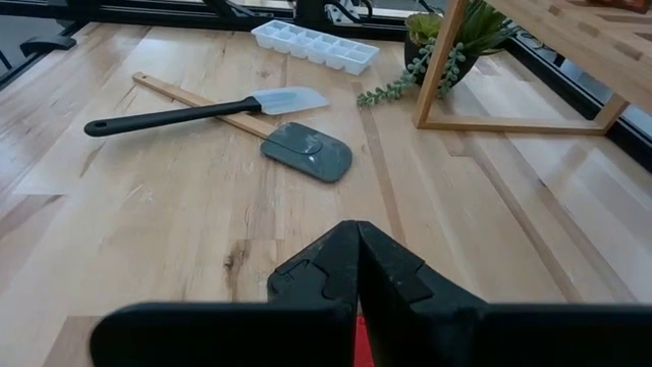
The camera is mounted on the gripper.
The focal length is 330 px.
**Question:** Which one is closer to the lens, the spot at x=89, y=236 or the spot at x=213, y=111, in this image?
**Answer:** The spot at x=89, y=236

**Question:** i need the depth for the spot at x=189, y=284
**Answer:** 0.224 m

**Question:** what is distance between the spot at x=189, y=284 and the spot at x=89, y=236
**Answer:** 0.092 m

